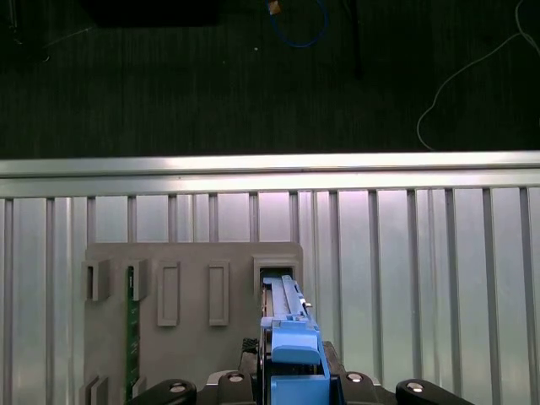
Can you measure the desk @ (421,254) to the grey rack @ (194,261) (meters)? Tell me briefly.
I get 0.224 meters.
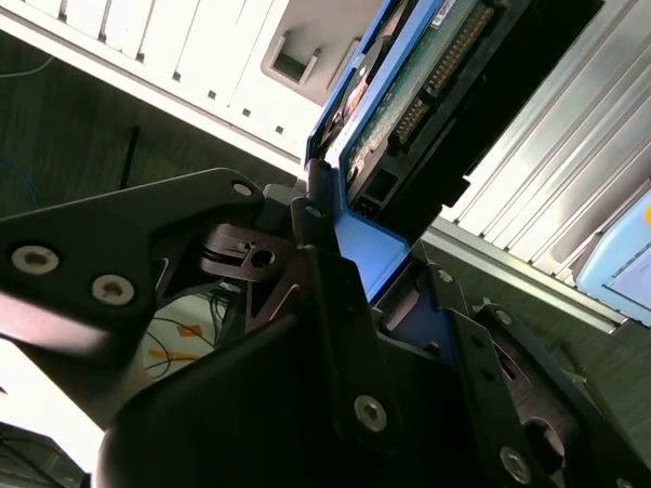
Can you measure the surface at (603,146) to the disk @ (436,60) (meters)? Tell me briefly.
I get 0.447 meters.
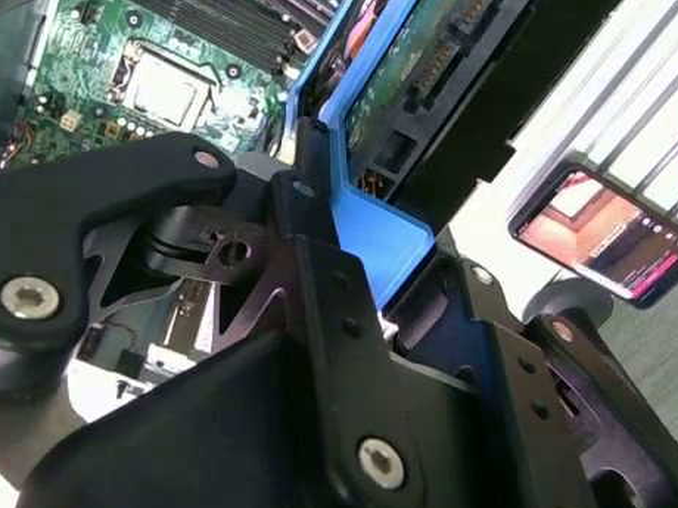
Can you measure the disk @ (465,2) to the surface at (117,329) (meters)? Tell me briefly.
I get 0.330 meters.
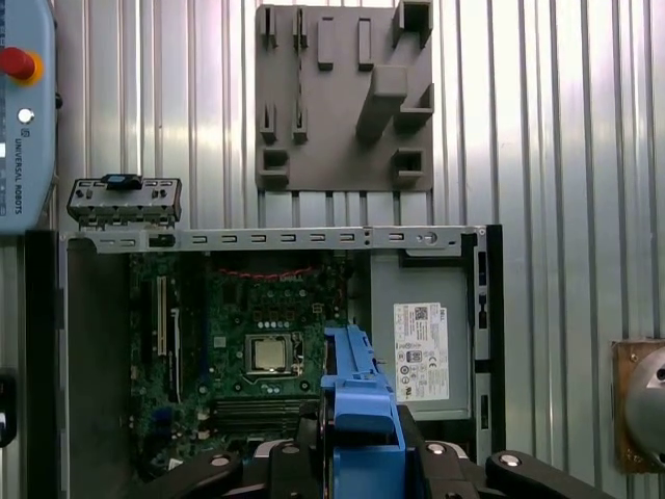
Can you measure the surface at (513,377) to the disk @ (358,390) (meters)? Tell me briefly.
I get 0.431 meters.
